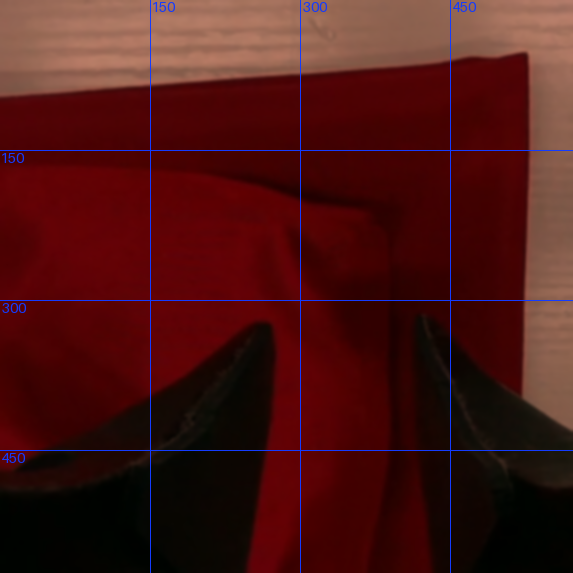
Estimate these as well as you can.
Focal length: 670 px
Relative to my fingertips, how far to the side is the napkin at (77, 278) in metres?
Left: 0.073 meters.
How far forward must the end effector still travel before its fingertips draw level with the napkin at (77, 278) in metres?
About 0.029 meters.
